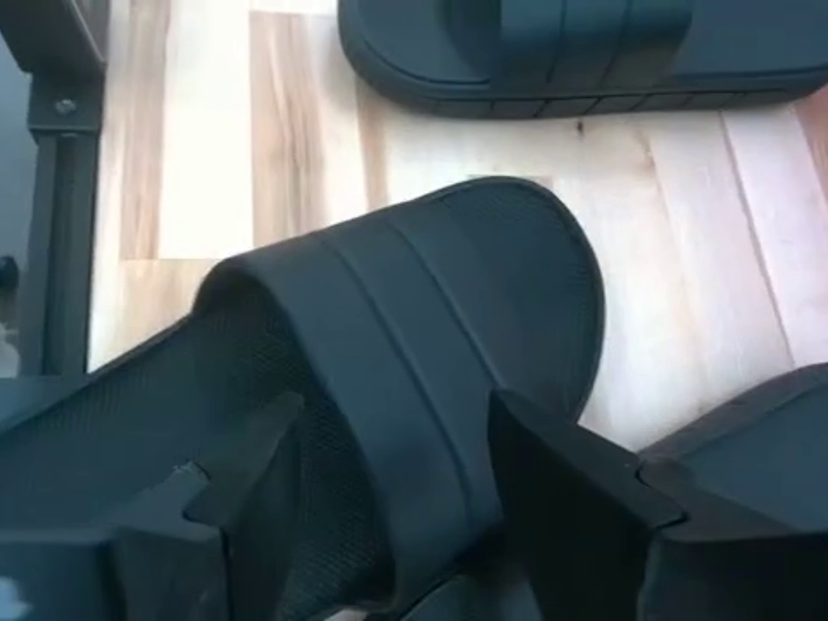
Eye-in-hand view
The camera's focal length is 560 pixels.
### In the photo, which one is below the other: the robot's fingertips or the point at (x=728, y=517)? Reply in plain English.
The point at (x=728, y=517) appears below the robot's fingertips in the photo.

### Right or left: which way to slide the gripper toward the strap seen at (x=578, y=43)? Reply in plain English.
For alignment with the strap seen at (x=578, y=43), the direction of travel is right.

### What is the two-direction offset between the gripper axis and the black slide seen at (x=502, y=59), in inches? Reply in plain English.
To center the black slide seen at (x=502, y=59) on the tool axis, the gripper moves 1.8 in to the right and 2.8 in up.

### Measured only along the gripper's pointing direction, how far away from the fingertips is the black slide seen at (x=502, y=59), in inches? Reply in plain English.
Along the gripper's pointing direction, the black slide seen at (x=502, y=59) lies ahead of the fingertips by 5.1 in.

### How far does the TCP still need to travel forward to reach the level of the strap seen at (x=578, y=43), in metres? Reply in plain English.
For the fingertips to be even with the strap seen at (x=578, y=43), the arm must advance 0.128 m.

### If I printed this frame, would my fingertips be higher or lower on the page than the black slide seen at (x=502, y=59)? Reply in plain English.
In the frame, the fingertips appear lower than the black slide seen at (x=502, y=59).

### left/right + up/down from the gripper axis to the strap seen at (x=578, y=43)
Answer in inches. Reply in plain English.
The sideways and vertical offset from the gripper's axis to the strap seen at (x=578, y=43) is 2.9 in to the right and 3.0 in up.

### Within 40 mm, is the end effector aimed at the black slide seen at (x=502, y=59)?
no

